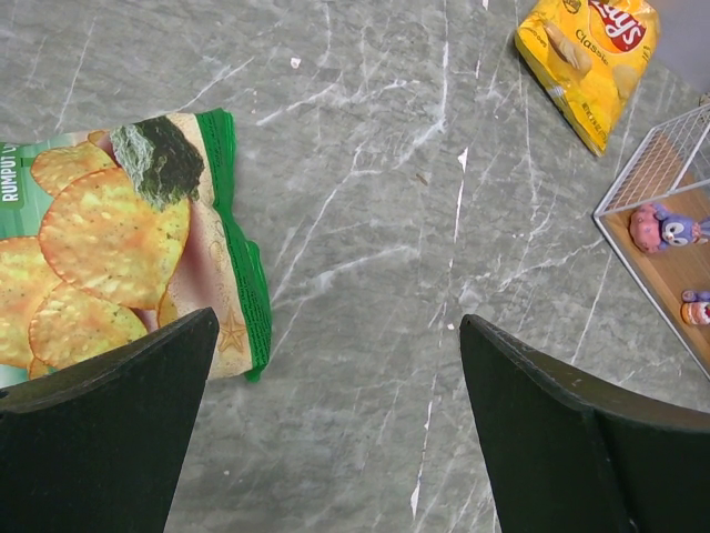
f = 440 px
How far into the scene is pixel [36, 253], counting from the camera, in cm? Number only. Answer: 18.5
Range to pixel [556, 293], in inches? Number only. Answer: 17.2
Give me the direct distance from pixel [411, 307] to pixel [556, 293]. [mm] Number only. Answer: 174
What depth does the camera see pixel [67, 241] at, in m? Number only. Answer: 0.191
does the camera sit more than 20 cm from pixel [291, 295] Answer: Yes.
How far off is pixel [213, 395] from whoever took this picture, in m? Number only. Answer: 0.289
